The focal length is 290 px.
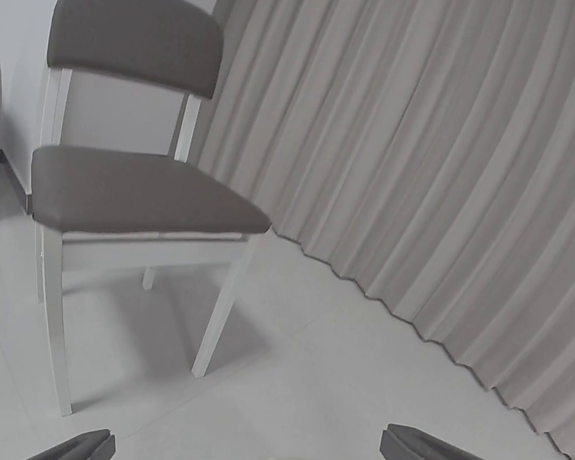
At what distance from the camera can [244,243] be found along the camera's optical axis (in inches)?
20.78

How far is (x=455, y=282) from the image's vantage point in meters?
1.329

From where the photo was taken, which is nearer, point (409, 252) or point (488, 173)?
point (488, 173)

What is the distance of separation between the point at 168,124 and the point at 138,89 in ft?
1.300

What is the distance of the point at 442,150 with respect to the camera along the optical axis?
1346 millimetres

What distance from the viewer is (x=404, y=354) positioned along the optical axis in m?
1.189

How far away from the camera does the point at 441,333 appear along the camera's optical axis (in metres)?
1.390

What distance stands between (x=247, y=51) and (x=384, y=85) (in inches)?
37.15

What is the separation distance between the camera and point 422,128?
1.377 meters

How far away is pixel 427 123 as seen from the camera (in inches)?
54.25

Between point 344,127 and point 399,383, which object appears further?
point 344,127

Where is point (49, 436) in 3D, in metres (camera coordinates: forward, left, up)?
(0.342, 0.436, -0.369)

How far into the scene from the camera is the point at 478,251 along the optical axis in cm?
127.1

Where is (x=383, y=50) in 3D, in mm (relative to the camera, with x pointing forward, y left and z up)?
(1485, -528, 970)

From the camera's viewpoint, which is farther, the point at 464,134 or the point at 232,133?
the point at 232,133

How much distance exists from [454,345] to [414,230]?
617 millimetres

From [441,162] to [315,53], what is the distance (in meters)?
0.922

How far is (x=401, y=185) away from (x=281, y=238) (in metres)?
0.749

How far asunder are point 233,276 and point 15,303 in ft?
2.034

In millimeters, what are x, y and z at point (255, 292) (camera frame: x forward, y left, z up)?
(1139, 122, -243)

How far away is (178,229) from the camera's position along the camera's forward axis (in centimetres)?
38.3

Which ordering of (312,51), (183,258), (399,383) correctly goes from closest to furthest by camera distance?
(183,258)
(399,383)
(312,51)

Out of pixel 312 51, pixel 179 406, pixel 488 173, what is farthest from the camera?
pixel 312 51
